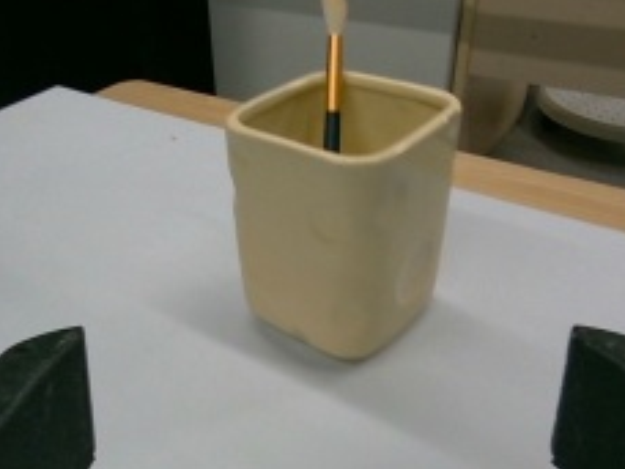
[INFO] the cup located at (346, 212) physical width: 93 millimeters
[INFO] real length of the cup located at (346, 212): 133 millimeters
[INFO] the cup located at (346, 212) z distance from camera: 229 millimeters
